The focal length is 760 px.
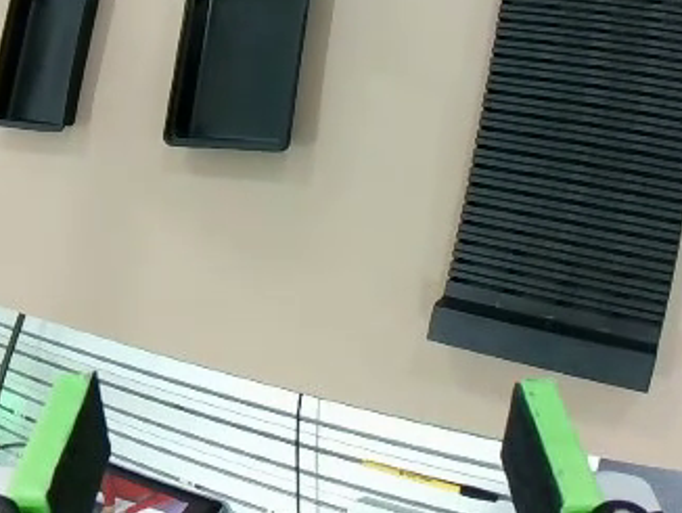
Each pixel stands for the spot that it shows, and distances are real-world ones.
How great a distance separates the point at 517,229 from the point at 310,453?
1.210ft

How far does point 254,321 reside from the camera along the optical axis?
0.702 metres

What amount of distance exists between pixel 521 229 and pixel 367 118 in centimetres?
17.8

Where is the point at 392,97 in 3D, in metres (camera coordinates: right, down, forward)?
(0.047, -0.142, 0.659)

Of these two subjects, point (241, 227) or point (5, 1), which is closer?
point (241, 227)

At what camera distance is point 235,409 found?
2.792ft

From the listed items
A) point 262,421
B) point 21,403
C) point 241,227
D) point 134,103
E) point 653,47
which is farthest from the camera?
point 21,403

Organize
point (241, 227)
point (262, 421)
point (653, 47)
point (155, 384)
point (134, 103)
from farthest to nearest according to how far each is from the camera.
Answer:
point (155, 384), point (262, 421), point (134, 103), point (241, 227), point (653, 47)

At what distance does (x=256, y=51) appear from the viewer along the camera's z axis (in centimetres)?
71.3

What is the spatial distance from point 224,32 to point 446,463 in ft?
1.635

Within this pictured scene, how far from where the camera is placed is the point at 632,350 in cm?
52.7

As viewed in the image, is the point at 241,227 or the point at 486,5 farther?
the point at 241,227

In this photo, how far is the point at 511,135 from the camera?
594 millimetres

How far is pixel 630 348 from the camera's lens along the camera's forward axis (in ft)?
1.744

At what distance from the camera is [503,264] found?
1.943 feet

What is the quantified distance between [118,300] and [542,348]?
0.442 metres

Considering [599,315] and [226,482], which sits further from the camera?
[226,482]

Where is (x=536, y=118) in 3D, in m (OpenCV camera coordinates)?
(0.160, -0.110, 0.588)

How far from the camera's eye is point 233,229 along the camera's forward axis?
714 mm

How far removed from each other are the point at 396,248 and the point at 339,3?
24.0 centimetres

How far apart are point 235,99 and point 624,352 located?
43.3cm

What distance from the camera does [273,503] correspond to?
0.830 meters

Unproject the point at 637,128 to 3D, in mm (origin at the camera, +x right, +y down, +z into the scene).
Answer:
(236, -97, 556)
